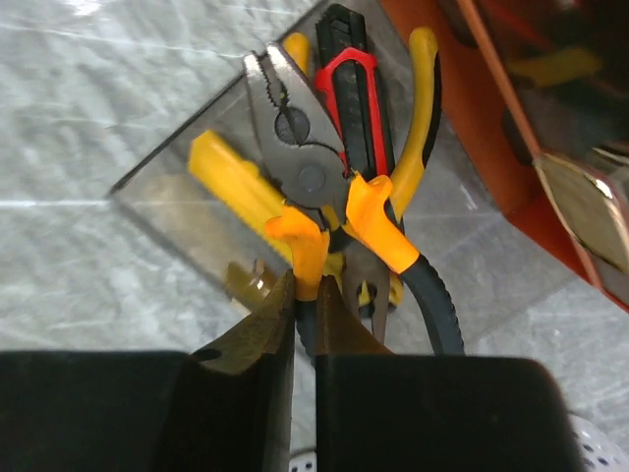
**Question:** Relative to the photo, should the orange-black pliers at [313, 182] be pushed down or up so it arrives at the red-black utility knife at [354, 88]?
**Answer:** Up

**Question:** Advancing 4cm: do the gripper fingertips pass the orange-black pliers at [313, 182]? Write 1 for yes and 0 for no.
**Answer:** 1

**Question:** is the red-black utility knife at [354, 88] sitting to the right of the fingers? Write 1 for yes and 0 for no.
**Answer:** 1

